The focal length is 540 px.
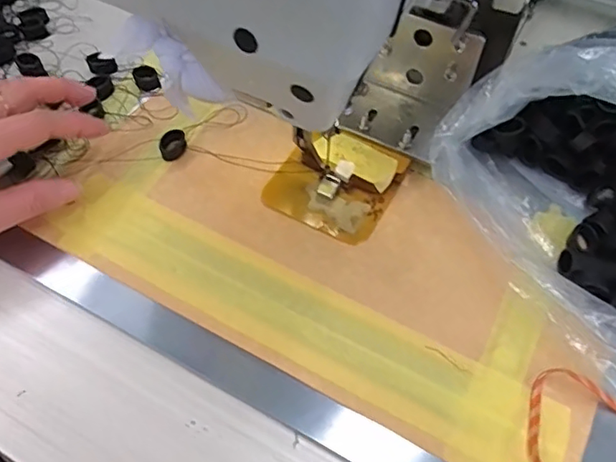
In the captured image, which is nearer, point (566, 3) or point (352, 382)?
point (352, 382)

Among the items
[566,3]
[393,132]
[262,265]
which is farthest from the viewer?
[566,3]

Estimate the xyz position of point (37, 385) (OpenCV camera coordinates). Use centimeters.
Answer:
(-14.0, 8.0, 28.2)

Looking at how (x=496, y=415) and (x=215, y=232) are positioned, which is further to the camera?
(x=215, y=232)

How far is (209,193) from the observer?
34.1cm

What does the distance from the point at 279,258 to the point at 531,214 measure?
156mm

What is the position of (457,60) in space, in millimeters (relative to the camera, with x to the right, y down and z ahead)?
(92, -105, 334)

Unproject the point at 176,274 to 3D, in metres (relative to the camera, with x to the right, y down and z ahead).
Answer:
(-0.075, 0.025, 0.308)

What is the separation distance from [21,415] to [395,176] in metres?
0.24

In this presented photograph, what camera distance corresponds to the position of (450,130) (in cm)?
33.8

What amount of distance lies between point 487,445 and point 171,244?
7.85 inches

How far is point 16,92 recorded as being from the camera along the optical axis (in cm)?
30.3

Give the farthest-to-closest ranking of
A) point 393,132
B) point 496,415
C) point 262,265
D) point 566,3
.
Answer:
point 566,3 > point 393,132 > point 262,265 > point 496,415

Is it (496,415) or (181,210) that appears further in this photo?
(181,210)

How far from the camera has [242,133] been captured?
0.37 m

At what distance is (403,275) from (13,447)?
0.721ft

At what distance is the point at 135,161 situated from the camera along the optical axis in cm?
35.1

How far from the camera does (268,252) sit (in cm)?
32.3

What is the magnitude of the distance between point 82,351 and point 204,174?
12.9 centimetres

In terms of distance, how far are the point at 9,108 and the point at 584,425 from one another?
1.139 ft

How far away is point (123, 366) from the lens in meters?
0.29

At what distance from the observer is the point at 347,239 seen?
0.33 m

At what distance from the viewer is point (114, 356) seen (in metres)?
0.29
